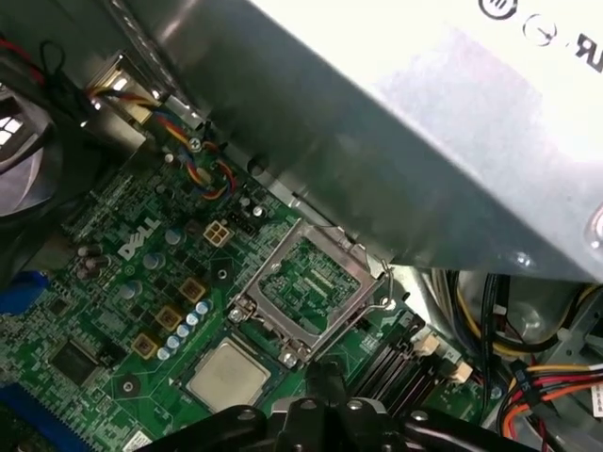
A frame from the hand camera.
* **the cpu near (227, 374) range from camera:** 18.8 centimetres
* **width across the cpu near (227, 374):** 3.5 centimetres
